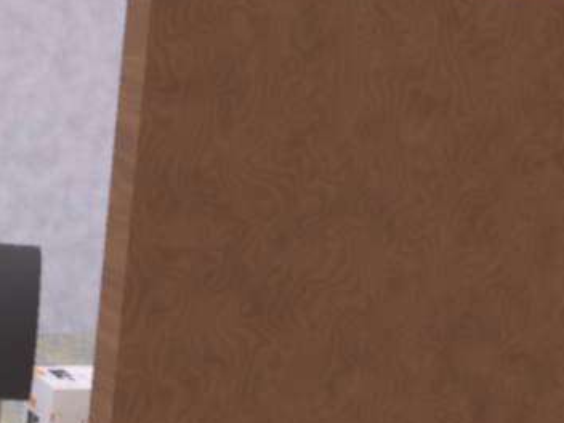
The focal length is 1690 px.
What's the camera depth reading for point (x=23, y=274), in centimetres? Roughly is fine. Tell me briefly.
Roughly 91 cm.
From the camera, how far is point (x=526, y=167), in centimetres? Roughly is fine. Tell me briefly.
The camera is 68 cm from point (x=526, y=167).
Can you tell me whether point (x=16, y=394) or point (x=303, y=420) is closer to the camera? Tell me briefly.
Point (x=303, y=420) is in front.
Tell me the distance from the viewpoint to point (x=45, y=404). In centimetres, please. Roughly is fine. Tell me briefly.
Approximately 153 cm.
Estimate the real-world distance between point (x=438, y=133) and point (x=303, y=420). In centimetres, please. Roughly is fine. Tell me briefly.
Straight line: 12 cm.
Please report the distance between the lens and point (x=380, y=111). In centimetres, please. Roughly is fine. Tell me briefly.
Around 64 cm.
